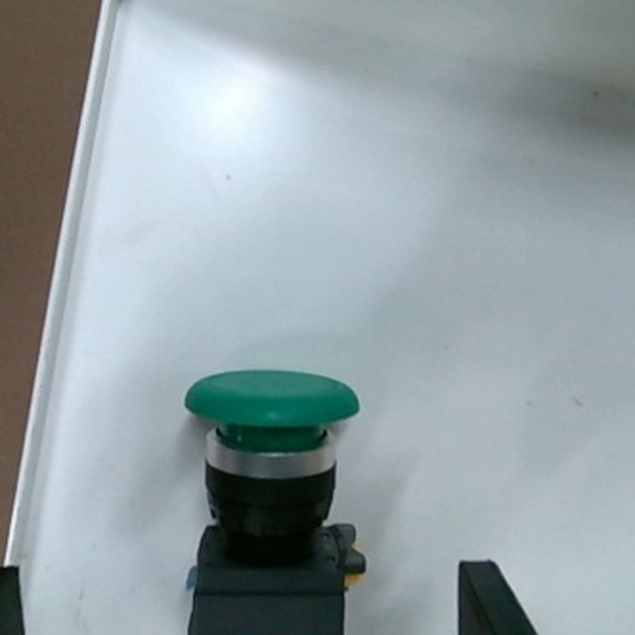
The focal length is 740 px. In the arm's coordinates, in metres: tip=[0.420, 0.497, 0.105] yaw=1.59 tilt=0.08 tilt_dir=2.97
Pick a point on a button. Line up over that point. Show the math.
Button: at (270, 565)
Spot straight below the gripper: (240, 578)
Offset right in the picture ~ 0.007 m
Offset up in the picture ~ 0.005 m
Picture right, in the arm's axes = (cos(yaw), sin(yaw)) = (cos(1.59), sin(1.59)) = (-0.019, 1.000)
Picture up, in the arm's axes = (-sin(yaw), cos(yaw)) = (-1.000, -0.019)
Move = offset right * picture right + offset up * picture up = 0.007 * (-0.019, 1.000) + 0.005 * (-1.000, -0.019) = (-0.005, 0.007) m
Target = tip + move = (0.420, 0.497) + (-0.005, 0.007) = (0.415, 0.504) m
Distance to move = sqrt((-0.005)**2 + 0.007**2) = 0.009 m
Lined up before the move (within 0.02 m)? 0.009 < 0.02, so yes
